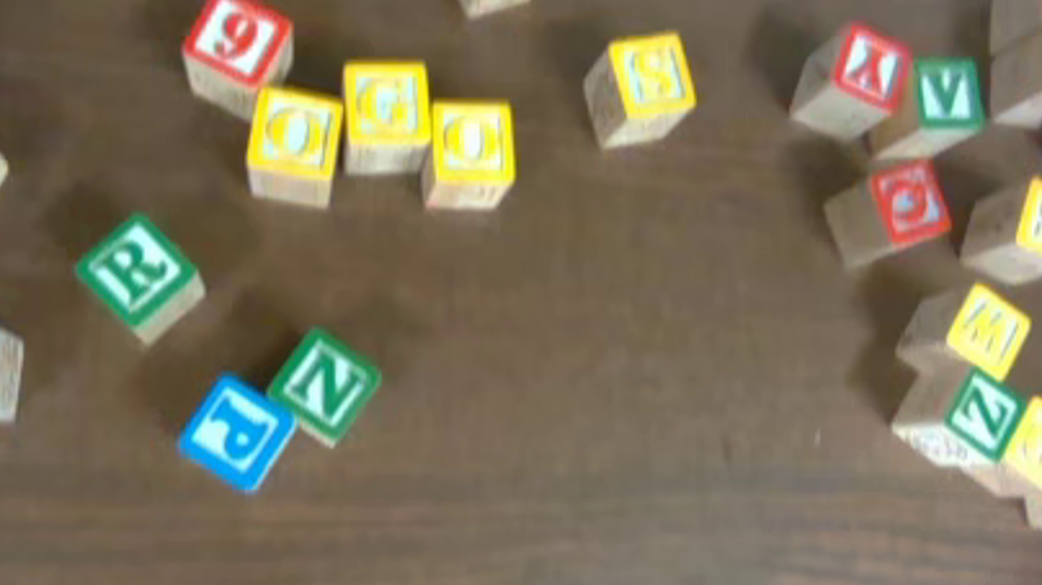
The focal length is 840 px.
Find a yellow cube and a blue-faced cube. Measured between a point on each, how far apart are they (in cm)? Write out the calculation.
Yellow cube: pixel (470, 173), depth ≈ 30.9 cm
Blue-faced cube: pixel (241, 431), depth ≈ 28.7 cm
Difference in the image plane ≈ 12.4 cm
Depth difference = 30.9 − 28.7 = 2.2 cm
Straight-line distance = √(difference in the image plane² + depth difference²) = √(12.4² + 2.2²) = 12.6 cm
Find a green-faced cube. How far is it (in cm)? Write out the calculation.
Location: (326, 382)
Opposite edges: (287, 361), (359, 411)
Apparent size = √((359 − 287)² + (411 − 361)²) = 88 px
True size ≈ 3.0 cm
Depth = focal length × true size / apparent size = 840 × 3.0 / 88 = 28.6 cm
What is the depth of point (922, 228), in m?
0.338
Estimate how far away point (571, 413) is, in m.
0.339
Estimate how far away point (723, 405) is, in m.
0.350
